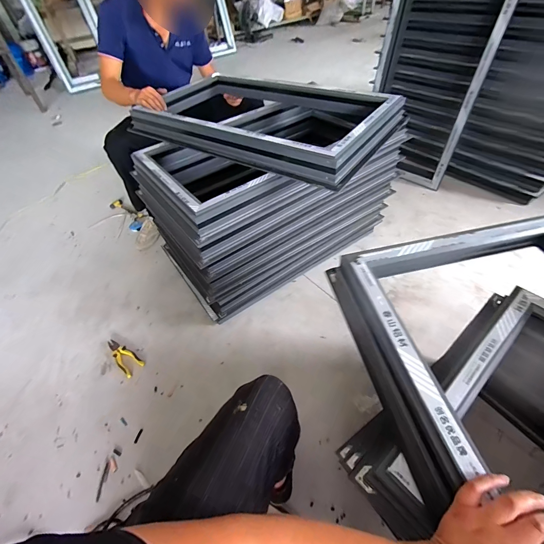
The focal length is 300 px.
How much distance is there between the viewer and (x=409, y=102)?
64.00 inches

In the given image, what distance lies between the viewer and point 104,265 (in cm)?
146.7

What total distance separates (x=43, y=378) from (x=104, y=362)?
0.686 feet

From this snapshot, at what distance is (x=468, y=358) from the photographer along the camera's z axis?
1.744 feet

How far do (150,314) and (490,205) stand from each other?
1753 mm

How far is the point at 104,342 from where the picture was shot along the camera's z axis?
3.770 feet

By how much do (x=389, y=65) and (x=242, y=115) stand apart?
0.951 meters

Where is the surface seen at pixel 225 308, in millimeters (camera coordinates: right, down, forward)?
(-172, 138, 1117)

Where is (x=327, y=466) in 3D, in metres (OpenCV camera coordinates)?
(0.158, 0.553, 0.847)

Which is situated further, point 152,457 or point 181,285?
point 181,285

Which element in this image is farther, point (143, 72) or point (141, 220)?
point (141, 220)

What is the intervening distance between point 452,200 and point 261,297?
118.3 centimetres

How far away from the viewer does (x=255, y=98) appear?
1.462 m

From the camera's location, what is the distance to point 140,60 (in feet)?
4.446

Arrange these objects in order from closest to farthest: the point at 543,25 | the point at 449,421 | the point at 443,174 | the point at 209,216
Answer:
the point at 449,421, the point at 209,216, the point at 543,25, the point at 443,174

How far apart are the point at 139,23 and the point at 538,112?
175.3 cm

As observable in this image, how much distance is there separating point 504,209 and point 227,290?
4.870ft

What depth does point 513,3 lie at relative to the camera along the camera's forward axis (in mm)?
1154

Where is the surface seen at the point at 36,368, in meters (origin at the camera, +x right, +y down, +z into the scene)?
(-0.850, 0.348, 1.077)

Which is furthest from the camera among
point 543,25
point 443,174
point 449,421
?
point 443,174

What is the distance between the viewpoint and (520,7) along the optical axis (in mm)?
1157

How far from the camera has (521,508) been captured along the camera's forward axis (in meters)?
0.313
